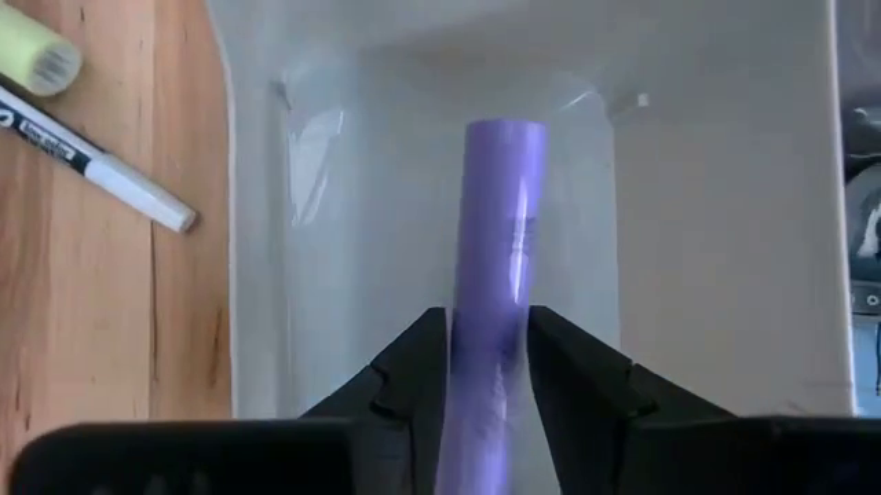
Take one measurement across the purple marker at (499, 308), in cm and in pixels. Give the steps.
Actual size ≈ 1.5 cm
Edge pixels: (455, 305), (527, 311)
Size in pixels = √((527 − 455)² + (311 − 305)²) = 72 px
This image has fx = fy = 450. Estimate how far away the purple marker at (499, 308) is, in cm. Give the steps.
Distance = focal length × actual size ÷ size in pixels = 450 × 1.5 ÷ 72 = 9.4 cm
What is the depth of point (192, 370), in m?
0.142
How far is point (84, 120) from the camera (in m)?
0.138
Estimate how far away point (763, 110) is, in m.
0.115
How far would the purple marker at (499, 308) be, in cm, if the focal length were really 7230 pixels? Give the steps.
Distance = focal length × actual size ÷ size in pixels = 7230 × 1.5 ÷ 72 = 150.6 cm
